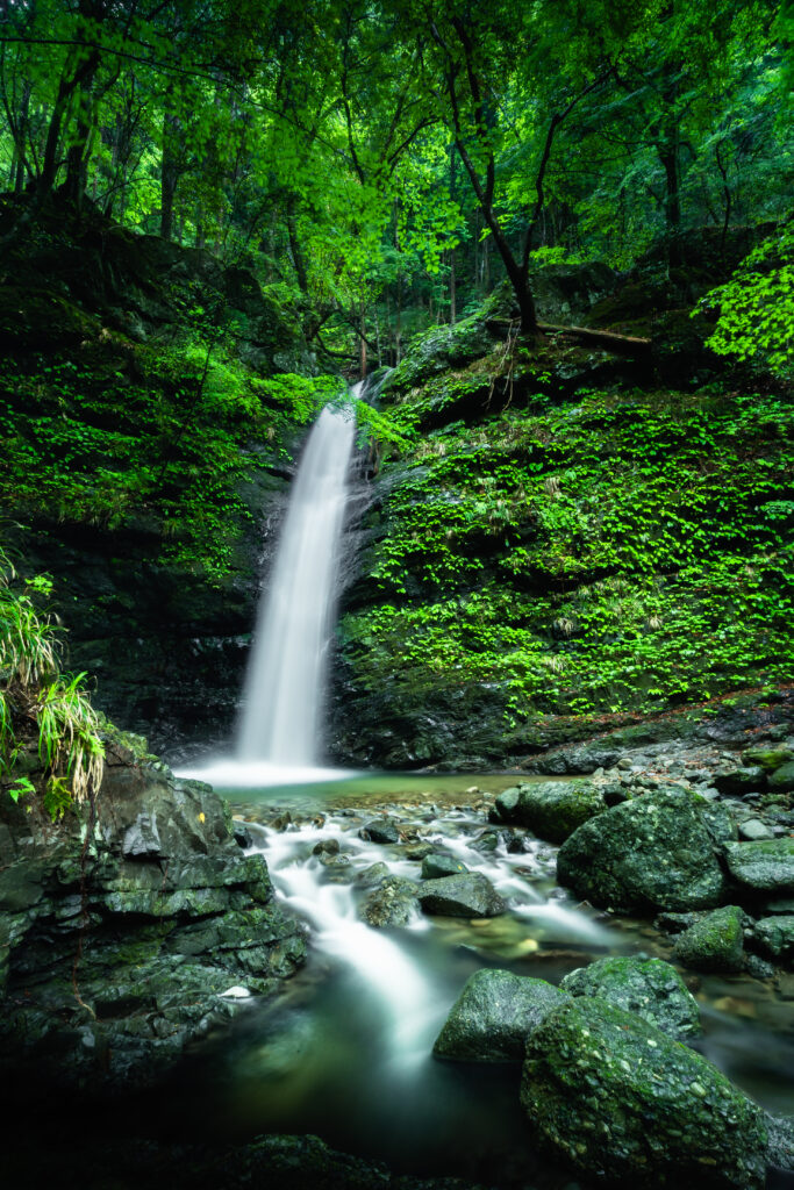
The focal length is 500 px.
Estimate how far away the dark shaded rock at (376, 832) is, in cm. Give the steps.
Edge pixels: (358, 834), (400, 834)
Physical size ≈ 39.9 cm
Size in the image = 400 − 358 = 42 px
Depth = focal length × physical size ÷ size in the image = 500 × 39.9 ÷ 42 = 475.0 cm
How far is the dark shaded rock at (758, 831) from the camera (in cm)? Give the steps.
Edge pixels: (737, 833), (772, 828)
Physical size ≈ 25.7 cm
Size in the image = √((772 − 737)² + (833 − 828)²) = 35 px
Depth = focal length × physical size ÷ size in the image = 500 × 25.7 ÷ 35 = 367.1 cm
